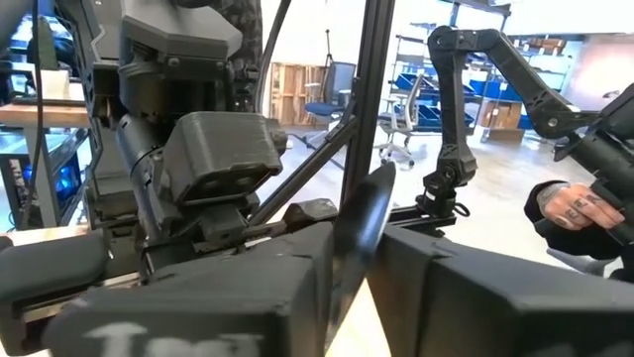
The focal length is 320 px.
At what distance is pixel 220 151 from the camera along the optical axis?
0.148 meters

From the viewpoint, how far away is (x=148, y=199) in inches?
7.27

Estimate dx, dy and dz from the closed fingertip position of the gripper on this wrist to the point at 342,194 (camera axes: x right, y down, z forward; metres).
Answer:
(0.031, 0.004, 0.465)

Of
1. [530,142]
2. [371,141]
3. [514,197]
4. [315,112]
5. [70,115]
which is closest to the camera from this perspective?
[371,141]

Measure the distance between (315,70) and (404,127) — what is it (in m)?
1.425

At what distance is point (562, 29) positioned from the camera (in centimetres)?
447.9

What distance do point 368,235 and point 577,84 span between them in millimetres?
5827

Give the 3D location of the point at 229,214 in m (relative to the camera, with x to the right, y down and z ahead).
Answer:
(-0.051, 0.019, 0.181)

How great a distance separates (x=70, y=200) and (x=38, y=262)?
7.339 ft

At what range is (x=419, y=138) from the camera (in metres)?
4.838

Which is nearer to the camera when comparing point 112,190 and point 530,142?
point 112,190

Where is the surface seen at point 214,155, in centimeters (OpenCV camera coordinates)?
(-4.8, -1.2, 14.6)

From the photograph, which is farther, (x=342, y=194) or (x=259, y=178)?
(x=342, y=194)

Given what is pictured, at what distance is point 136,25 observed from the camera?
0.165 meters

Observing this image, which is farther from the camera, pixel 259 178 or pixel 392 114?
pixel 392 114

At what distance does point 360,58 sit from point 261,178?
38.0 centimetres

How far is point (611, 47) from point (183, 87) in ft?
19.276

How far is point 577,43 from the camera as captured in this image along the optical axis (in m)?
4.412

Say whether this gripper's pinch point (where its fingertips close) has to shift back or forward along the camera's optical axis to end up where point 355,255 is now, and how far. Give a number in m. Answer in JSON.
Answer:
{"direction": "back", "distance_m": 0.023}

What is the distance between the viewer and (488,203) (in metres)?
3.079

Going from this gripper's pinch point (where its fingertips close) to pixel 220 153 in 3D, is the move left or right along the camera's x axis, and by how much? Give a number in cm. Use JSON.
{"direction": "left", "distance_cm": 5.6}

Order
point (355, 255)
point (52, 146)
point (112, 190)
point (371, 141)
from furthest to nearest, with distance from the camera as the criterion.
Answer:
point (52, 146)
point (371, 141)
point (112, 190)
point (355, 255)

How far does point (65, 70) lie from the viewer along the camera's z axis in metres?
1.578

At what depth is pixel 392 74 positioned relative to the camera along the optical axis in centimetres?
456.2

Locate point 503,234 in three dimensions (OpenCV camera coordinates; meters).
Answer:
(1.461, 0.417, 2.523)

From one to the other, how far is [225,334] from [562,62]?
5.944m

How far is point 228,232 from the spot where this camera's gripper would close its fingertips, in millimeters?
90
